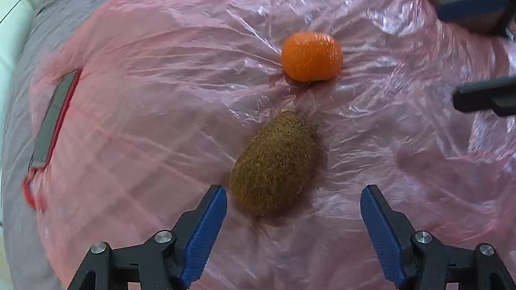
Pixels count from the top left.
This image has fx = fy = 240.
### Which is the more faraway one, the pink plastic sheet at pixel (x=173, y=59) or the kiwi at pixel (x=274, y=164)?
The pink plastic sheet

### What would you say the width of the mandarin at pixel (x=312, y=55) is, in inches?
1.9 inches

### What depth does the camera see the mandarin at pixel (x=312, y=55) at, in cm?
16.7 centimeters

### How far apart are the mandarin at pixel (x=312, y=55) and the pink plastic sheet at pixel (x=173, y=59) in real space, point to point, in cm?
12.5 centimeters

